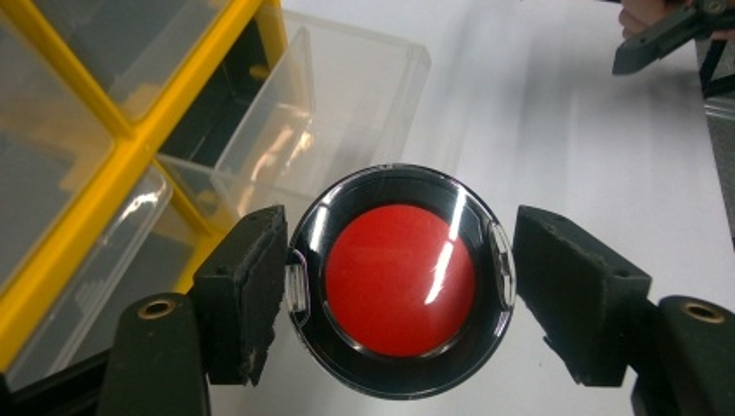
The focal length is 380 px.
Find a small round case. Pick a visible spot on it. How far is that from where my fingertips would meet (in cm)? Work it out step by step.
Where the fingertips would meet: at (399, 233), depth ≈ 11.4 cm
Small round case: at (399, 281), depth ≈ 8.5 cm
Forward = object depth − fingertip depth = 8.5 − 11.4 = -2.9 cm
Right of the fingertips ≈ -0.2 cm
Down from the fingertips ≈ 0.9 cm
Distance = √(forward² + right² + down²) = √((-2.9)² + (-0.2)² + 0.9²) = 3.0 cm
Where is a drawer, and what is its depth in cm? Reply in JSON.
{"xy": [347, 96], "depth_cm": 26.5}
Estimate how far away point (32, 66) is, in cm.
11.6
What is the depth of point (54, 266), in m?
0.132
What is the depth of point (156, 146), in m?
0.168
